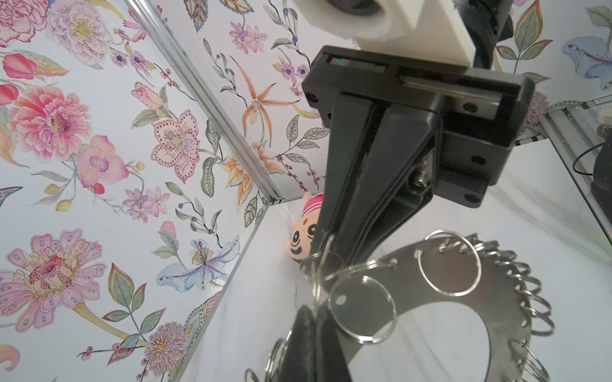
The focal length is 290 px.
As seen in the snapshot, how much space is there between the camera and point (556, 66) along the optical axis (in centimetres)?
51.8

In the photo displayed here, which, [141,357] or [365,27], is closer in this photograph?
[365,27]

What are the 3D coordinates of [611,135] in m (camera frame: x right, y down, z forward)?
(0.337, -0.057, 0.305)

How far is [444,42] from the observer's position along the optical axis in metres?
0.10

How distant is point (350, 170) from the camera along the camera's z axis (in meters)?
0.12

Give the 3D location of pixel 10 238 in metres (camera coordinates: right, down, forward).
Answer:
(-0.470, 0.068, 0.482)

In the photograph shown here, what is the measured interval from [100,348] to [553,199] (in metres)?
0.81

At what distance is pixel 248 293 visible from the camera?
0.68m

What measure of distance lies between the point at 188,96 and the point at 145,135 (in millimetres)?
167

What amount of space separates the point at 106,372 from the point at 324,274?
633 mm

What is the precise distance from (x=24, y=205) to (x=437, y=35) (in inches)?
25.87

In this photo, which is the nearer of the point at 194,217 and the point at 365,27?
the point at 365,27

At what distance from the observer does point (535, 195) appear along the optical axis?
46.8 centimetres

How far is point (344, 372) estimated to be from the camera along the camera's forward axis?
7.2 centimetres

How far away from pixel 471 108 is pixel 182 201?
0.72 metres

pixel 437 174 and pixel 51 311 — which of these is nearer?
pixel 437 174

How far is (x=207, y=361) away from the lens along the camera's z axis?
60.0 cm

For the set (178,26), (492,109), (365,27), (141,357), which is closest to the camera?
(365,27)

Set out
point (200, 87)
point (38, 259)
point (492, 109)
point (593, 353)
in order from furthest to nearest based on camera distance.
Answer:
point (200, 87) > point (38, 259) > point (593, 353) > point (492, 109)

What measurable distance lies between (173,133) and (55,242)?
0.32 metres

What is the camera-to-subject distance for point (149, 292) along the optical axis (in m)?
0.65

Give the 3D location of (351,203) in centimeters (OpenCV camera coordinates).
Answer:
(1.9, 0.4, 12.3)

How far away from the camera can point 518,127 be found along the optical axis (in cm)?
11.4
